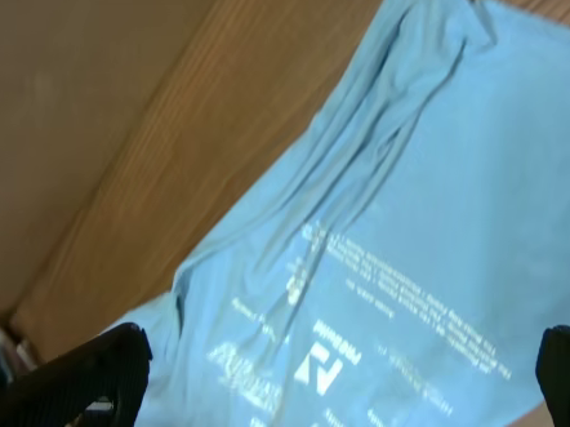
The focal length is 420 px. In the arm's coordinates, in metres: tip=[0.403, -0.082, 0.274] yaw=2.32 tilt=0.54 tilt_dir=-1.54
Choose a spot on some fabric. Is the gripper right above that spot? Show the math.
Fabric: at (508, 194)
Going straight down, the gripper lands at: (483, 211)
Offset right in the picture ≈ 0.019 m
Offset up in the picture ≈ 0.015 m
Picture right, in the arm's axes = (cos(yaw), sin(yaw)) = (cos(2.32), sin(2.32)) = (-0.681, 0.732)
Picture up, in the arm's axes = (-sin(yaw), cos(yaw)) = (-0.732, -0.681)
Move = offset right × picture right + offset up × picture up = 0.019 × (-0.681, 0.732) + 0.015 × (-0.732, -0.681) = (-0.024, 0.004) m
New position = tip + move = (0.403, -0.082) + (-0.024, 0.004) = (0.379, -0.078) m
Distance to move = √((-0.024)² + 0.004²) = 0.024 m
Lined up (within 0.02 m)? 0.024 ≥ 0.02, so no
